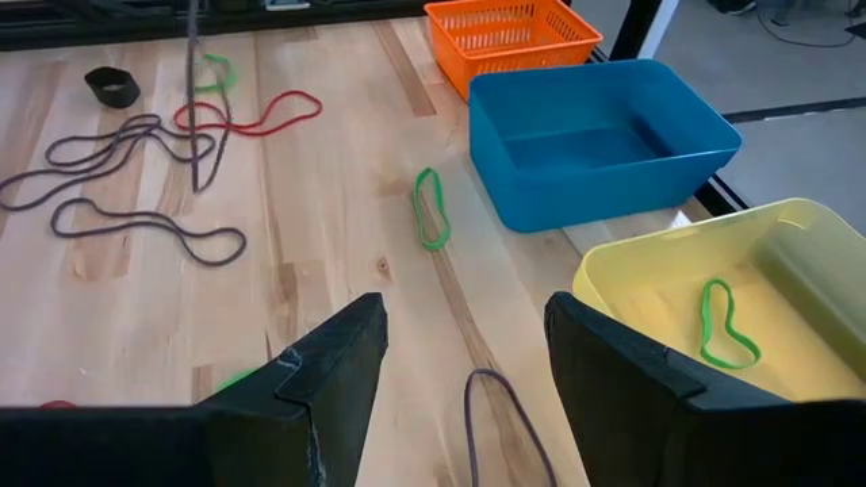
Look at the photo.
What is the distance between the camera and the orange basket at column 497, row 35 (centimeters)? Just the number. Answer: 50.1
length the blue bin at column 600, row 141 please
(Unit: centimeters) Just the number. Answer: 19.8
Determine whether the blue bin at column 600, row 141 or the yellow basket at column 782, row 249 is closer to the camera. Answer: yellow basket
